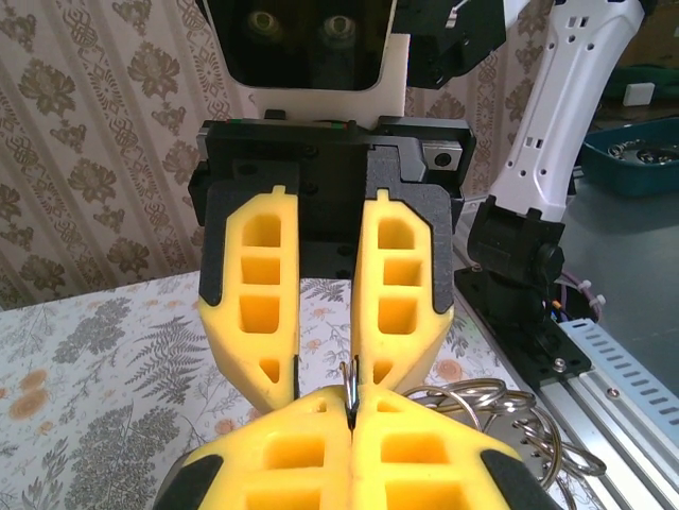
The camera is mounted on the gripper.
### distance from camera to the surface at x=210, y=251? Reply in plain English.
Somewhere near 113mm.

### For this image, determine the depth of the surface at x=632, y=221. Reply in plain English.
Its depth is about 632mm.

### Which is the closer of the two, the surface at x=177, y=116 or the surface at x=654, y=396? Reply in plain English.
The surface at x=654, y=396 is the nearer one.

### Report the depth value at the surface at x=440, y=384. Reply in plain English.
Close to 431mm.

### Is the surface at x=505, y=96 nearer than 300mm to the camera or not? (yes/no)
No.

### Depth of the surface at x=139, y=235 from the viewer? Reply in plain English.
Roughly 682mm from the viewpoint.

